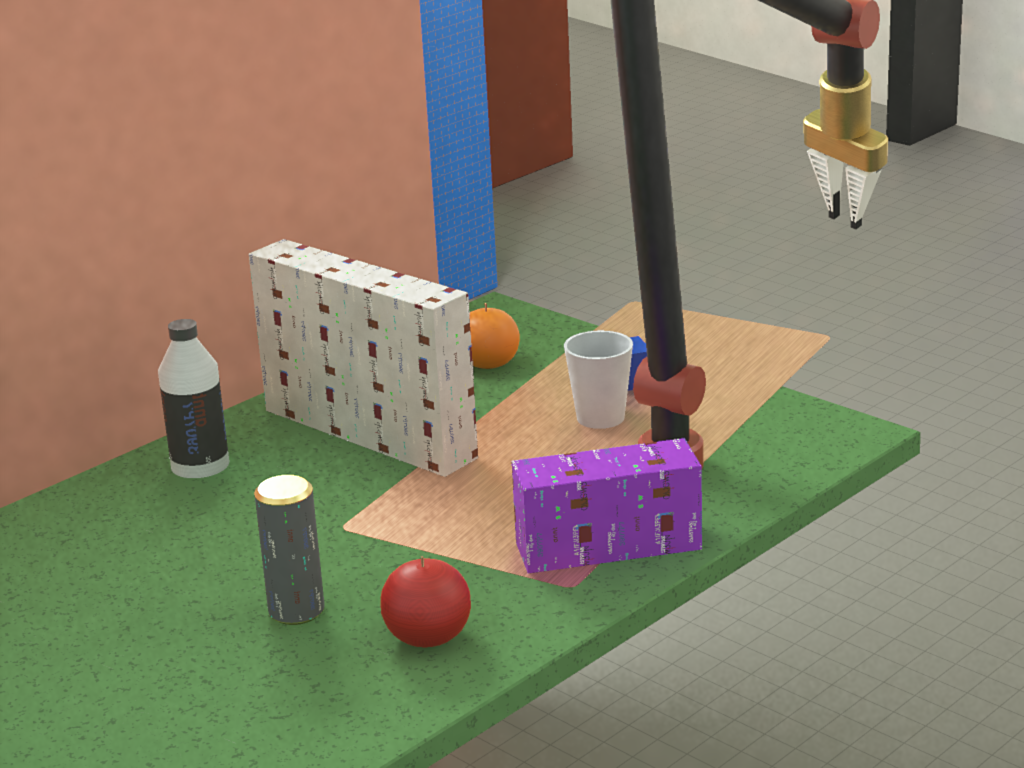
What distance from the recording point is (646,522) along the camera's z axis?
191.2 cm

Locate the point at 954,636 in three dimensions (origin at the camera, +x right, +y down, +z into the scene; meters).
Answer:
(0.674, 0.384, 3.019)

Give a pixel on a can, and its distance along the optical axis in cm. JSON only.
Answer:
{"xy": [289, 549], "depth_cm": 181.0}

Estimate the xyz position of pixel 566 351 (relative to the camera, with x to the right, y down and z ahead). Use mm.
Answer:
(59, -35, 2162)

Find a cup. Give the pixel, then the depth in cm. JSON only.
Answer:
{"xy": [599, 376], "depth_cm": 215.0}

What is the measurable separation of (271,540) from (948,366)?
2347mm

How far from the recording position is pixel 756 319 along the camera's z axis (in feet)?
13.584

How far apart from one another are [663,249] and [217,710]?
623 millimetres

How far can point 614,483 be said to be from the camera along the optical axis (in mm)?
1888

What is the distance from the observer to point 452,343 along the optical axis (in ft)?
6.741

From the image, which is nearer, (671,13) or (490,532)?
(490,532)

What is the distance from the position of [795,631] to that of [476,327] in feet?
3.254

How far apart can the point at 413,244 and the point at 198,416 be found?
581mm

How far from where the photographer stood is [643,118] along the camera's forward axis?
6.158 feet

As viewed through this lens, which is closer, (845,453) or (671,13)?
(845,453)

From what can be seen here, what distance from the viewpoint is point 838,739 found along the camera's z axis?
279.5 centimetres

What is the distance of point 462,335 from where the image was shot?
6.771 feet

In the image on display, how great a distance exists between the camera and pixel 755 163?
5.031 m

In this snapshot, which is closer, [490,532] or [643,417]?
[490,532]
